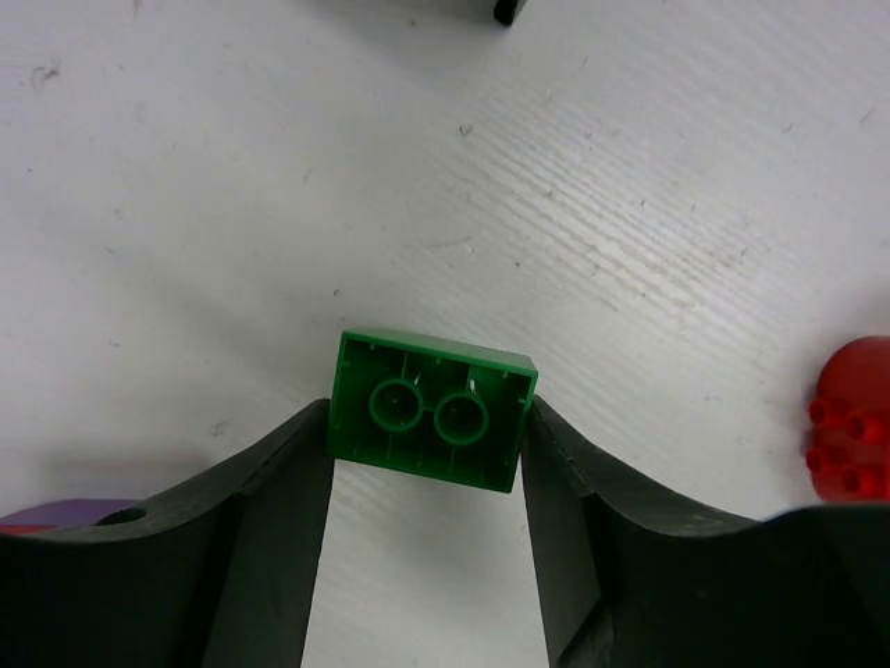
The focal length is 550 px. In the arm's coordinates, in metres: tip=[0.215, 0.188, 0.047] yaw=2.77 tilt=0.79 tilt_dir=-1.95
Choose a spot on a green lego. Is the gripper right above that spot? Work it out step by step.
Green lego: at (431, 376)
Going straight down, the gripper lands at: (428, 409)
Offset right in the image ≈ 0.001 m
Offset up in the image ≈ 0.011 m
Image right, in the arm's axes = (cos(yaw), sin(yaw)) = (cos(2.77), sin(2.77)) = (-0.932, 0.363)
Image up, in the arm's axes = (-sin(yaw), cos(yaw)) = (-0.363, -0.932)
Move = offset right * image right + offset up * image up = 0.001 * (-0.932, 0.363) + 0.011 * (-0.363, -0.932) = (-0.005, -0.010) m
Goal = tip + move = (0.215, 0.188) + (-0.005, -0.010) = (0.210, 0.178) m
Distance to move = sqrt((-0.005)^2 + (-0.010)^2) = 0.011 m
Lined up (within 0.02 m)? 0.011 < 0.02, so yes
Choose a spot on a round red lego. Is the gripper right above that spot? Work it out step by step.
Round red lego: at (851, 418)
Going straight down, the gripper lands at: (428, 409)
Offset right in the image ≈ 0.124 m
Offset up in the image ≈ -0.007 m
Image right, in the arm's axes = (cos(yaw), sin(yaw)) = (cos(2.77), sin(2.77)) = (-0.932, 0.363)
Image up, in the arm's axes = (-sin(yaw), cos(yaw)) = (-0.363, -0.932)
Move = offset right * image right + offset up * image up = 0.124 * (-0.932, 0.363) + (-0.007) * (-0.363, -0.932) = (-0.113, 0.052) m
Goal = tip + move = (0.215, 0.188) + (-0.113, 0.052) = (0.102, 0.240) m
Distance to move = sqrt((-0.113)^2 + 0.052^2) = 0.124 m
Lined up (within 0.02 m)? 0.124 >= 0.02, so no
